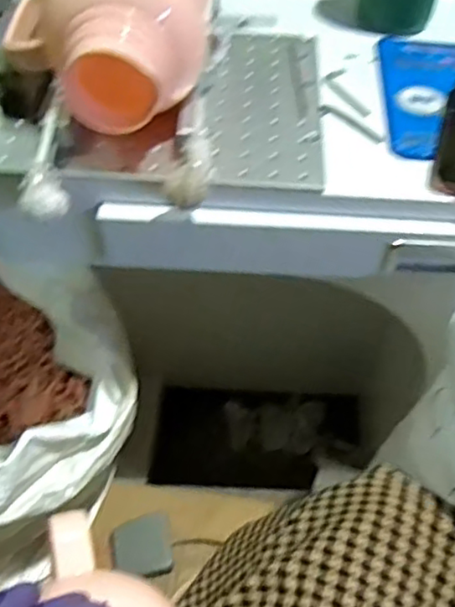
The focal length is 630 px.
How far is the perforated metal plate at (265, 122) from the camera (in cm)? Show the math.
Edge pixels: (264, 33), (264, 187)
True span ≈ 14.6 cm
Span in pixels = 187 − 33 = 154 px
Distance = focal length × true span / span in pixels = 630 × 14.6 / 154 = 59.7 cm
